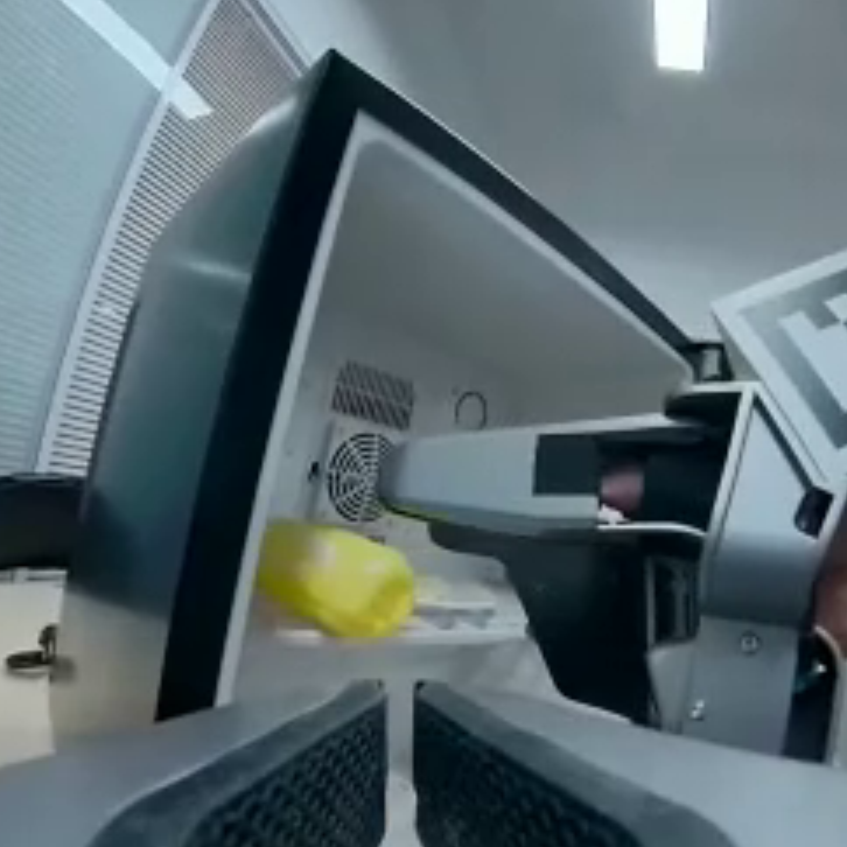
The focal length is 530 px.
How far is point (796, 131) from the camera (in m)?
2.232
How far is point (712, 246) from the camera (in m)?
2.417
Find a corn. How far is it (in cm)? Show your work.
Pixel: (334, 579)
Edges: (319, 632), (353, 533)
Apparent size = √((353 − 319)² + (632 − 533)²) = 105 px
True size ≈ 5.1 cm
Depth = focal length × true size / apparent size = 530 × 5.1 / 105 = 25.7 cm
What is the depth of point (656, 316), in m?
0.386
